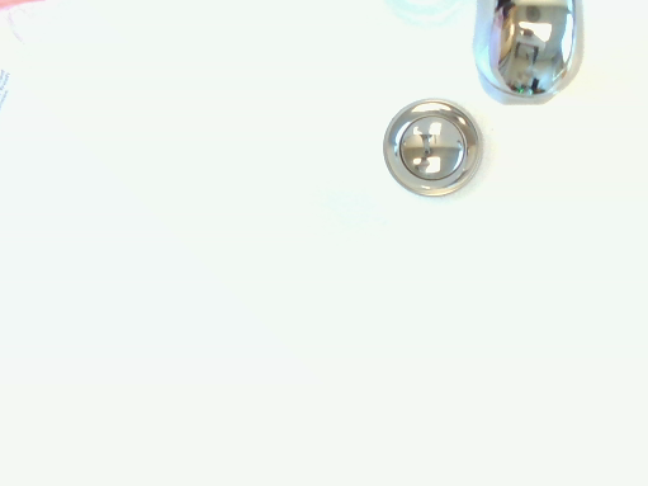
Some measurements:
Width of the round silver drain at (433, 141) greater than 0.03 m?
Yes
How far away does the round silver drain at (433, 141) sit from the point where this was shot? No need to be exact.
Approximately 16 in
